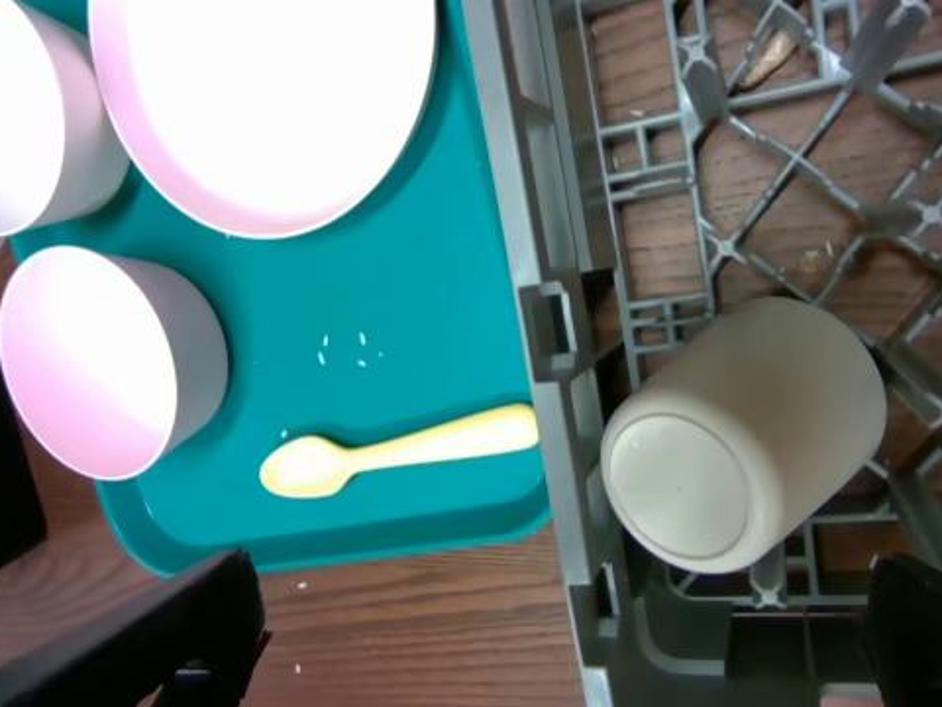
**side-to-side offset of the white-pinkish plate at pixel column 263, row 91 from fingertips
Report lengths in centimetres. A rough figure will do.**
Probably 15 cm to the left.

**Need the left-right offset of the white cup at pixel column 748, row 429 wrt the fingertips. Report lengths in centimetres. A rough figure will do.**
About 5 cm to the right.

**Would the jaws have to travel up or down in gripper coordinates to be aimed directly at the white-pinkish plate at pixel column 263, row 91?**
Go up.

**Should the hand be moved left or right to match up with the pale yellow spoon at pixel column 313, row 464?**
Left, no doubt.

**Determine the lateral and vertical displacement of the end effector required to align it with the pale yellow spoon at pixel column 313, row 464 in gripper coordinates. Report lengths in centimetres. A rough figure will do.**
You'd move 13 cm to the left and 12 cm down.

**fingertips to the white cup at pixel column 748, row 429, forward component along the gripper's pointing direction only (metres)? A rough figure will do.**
0.07 m in the pointing direction.

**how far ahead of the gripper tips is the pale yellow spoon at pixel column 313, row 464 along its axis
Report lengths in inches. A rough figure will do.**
8 in from the fingertips.

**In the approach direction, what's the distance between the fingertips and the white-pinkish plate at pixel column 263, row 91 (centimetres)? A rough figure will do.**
26 cm forward.

